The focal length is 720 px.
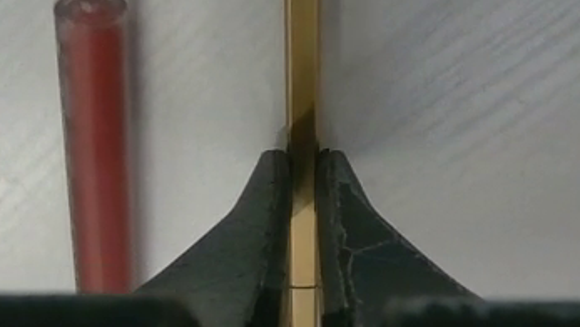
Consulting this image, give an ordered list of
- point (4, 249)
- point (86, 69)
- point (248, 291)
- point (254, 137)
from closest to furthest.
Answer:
1. point (248, 291)
2. point (86, 69)
3. point (254, 137)
4. point (4, 249)

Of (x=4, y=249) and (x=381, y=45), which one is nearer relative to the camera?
(x=381, y=45)

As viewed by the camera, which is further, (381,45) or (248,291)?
(381,45)

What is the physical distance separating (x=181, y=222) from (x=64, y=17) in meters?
0.059

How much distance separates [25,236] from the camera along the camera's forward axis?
0.573 ft

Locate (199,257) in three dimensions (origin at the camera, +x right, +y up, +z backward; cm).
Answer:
(-1.1, -1.1, -9.2)

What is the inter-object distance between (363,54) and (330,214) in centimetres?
4.2

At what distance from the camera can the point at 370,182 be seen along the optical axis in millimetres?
160

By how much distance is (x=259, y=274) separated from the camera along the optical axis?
8.6cm

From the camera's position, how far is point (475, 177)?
0.518ft

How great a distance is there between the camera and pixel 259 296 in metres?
0.078

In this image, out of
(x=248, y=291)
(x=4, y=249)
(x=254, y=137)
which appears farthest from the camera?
(x=4, y=249)

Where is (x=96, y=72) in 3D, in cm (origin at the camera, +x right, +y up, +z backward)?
(-3.6, 1.7, -13.3)

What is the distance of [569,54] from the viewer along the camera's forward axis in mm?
137

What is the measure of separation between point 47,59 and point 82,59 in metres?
0.015

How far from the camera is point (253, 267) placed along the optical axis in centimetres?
8.8

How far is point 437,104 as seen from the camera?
0.146 metres

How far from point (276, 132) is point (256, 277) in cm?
7.0

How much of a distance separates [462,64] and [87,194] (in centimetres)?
8.1

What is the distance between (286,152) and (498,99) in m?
0.044

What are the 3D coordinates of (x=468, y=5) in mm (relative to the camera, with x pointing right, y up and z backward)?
(33, 29, -131)

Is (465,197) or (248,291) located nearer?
(248,291)

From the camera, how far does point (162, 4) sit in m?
0.134
